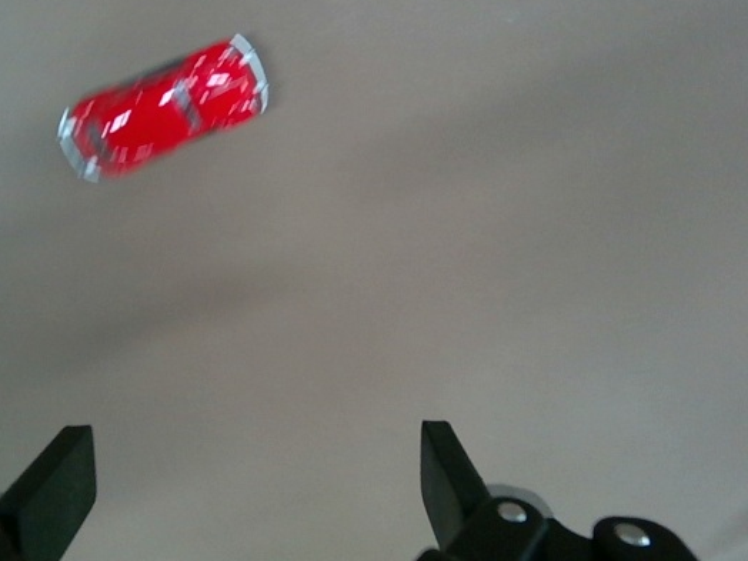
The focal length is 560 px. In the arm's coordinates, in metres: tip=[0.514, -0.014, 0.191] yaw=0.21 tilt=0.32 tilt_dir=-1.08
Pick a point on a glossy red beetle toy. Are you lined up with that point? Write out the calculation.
Glossy red beetle toy: pixel (134, 122)
Going straight down, the gripper lands at: (249, 204)
Error right in the picture ≈ -0.058 m
Error up in the picture ≈ 0.059 m
Picture right, in the arm's axes = (cos(yaw), sin(yaw)) = (cos(0.21), sin(0.21)) = (0.978, 0.208)
Picture up, in the arm's axes = (-sin(yaw), cos(yaw)) = (-0.208, 0.978)
Move = error right × picture right + error up × picture up = -0.058 × (0.978, 0.208) + 0.059 × (-0.208, 0.978) = (-0.069, 0.046) m
New position = tip + move = (0.514, -0.014) + (-0.069, 0.046) = (0.445, 0.032) m
Distance to move = √((-0.069)² + 0.046²) = 0.083 m
Lined up (within 0.02 m)? 0.083 ≥ 0.02, so no
